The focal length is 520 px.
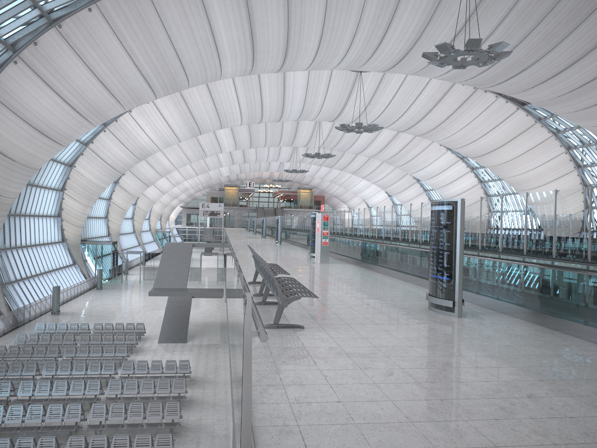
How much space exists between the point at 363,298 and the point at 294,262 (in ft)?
29.0

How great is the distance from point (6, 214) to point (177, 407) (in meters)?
21.1

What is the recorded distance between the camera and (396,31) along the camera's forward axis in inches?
1160

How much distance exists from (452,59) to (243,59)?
40.5ft

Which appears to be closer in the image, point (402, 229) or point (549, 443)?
point (549, 443)

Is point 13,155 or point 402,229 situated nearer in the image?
point 402,229

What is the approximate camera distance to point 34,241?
39006mm

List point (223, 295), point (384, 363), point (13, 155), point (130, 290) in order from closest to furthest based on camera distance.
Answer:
1. point (384, 363)
2. point (223, 295)
3. point (13, 155)
4. point (130, 290)

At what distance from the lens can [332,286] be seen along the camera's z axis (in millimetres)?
11849

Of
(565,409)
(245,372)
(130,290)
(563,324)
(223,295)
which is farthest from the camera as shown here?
(130,290)

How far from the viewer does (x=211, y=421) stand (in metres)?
16.7

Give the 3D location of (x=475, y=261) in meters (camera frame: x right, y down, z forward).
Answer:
(3.39, 0.72, 9.98)

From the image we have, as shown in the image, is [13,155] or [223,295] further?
[13,155]

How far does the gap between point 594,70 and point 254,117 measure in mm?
28172

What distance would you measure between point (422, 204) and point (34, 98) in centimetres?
2055

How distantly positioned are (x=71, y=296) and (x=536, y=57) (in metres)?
37.1

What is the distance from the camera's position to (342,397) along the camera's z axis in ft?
14.0

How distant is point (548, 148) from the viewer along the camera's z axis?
4894 cm

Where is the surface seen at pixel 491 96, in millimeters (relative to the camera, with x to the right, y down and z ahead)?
(16895, -11211, 45601)

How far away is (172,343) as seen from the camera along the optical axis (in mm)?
26960

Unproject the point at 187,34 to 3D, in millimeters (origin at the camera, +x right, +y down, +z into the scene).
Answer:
(-5742, -9758, 26868)

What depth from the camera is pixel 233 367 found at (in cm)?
416

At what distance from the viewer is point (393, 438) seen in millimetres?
3472
